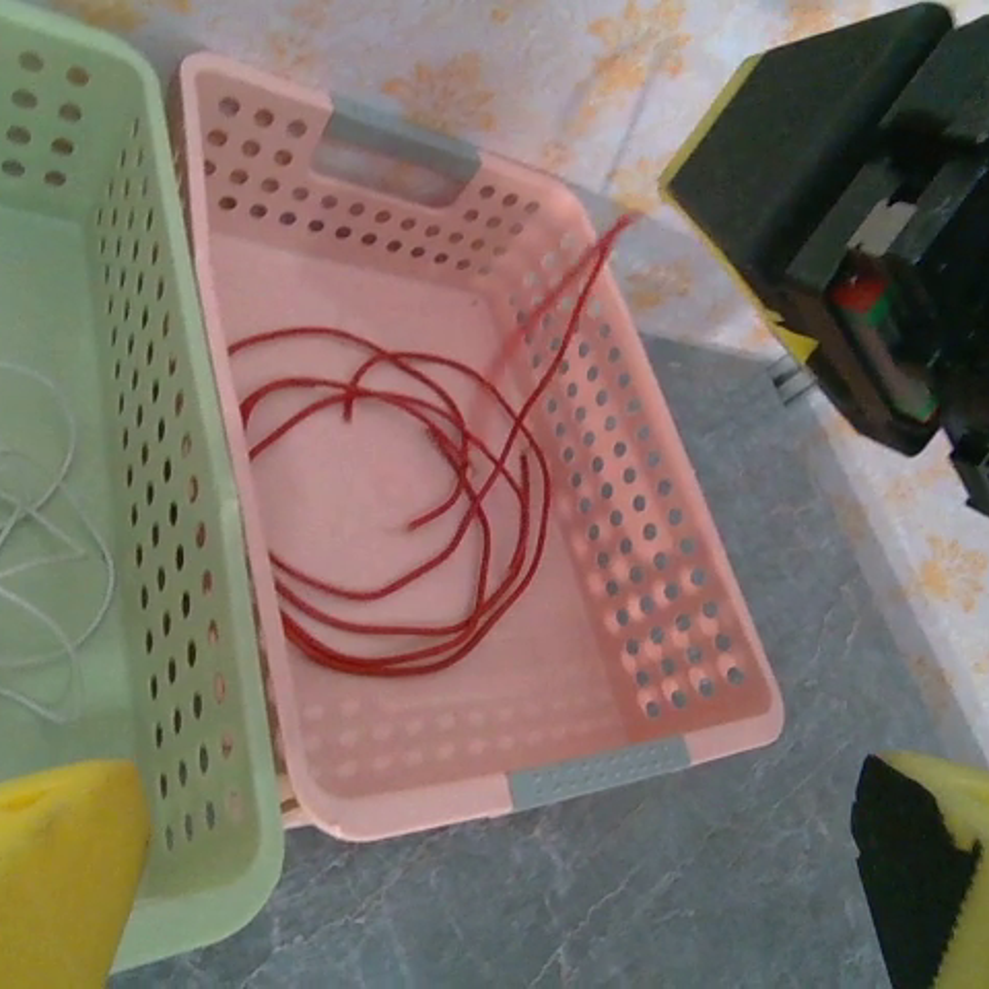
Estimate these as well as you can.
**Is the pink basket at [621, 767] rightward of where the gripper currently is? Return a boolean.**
True

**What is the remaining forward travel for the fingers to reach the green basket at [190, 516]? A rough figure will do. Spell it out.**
Fourteen centimetres.

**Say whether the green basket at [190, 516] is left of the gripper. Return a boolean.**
True

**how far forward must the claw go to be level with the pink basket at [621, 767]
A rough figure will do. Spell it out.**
Thirteen centimetres.

